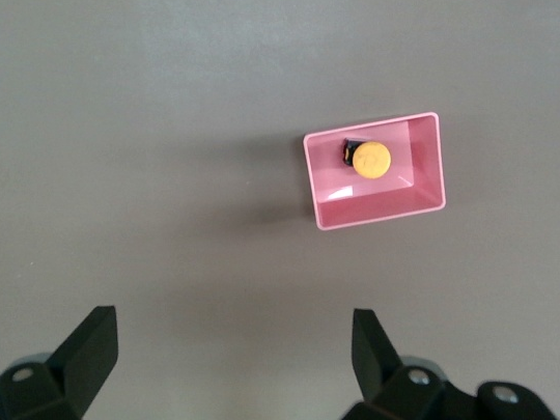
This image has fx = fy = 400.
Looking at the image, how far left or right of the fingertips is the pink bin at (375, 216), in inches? 5.4 to the right
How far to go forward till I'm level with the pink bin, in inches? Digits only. 11.2
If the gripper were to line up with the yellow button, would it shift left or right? right
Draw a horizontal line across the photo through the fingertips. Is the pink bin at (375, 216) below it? no
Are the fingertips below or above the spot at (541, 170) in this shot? below
